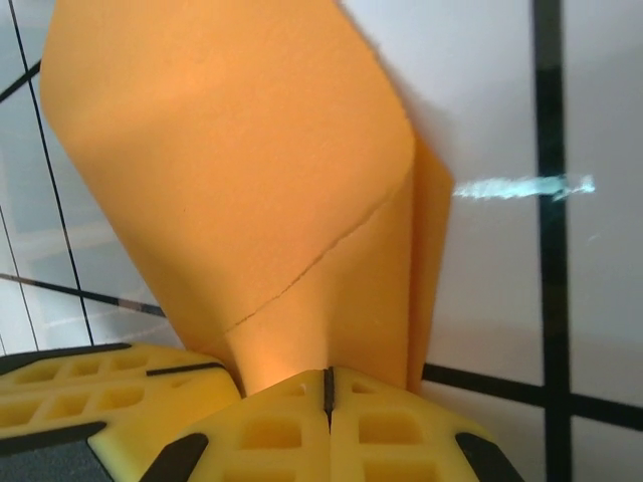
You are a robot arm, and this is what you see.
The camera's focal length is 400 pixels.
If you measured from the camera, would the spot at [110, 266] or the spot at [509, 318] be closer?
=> Going with the spot at [509, 318].
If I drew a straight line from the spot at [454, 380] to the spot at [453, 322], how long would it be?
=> My estimate is 0.012 m.
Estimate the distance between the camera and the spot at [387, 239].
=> I'd estimate 0.078 m.
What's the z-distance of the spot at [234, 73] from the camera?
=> 0.091 m, roughly.
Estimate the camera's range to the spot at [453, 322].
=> Roughly 0.074 m.
